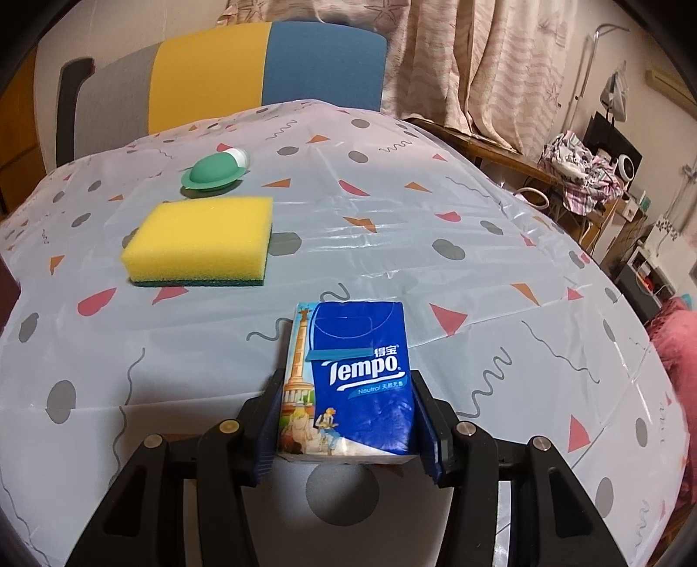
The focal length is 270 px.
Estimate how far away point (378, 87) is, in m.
0.65
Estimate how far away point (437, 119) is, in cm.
76.4
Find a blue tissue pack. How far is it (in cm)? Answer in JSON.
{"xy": [347, 406], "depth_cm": 9.6}
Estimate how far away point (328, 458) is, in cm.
8.7
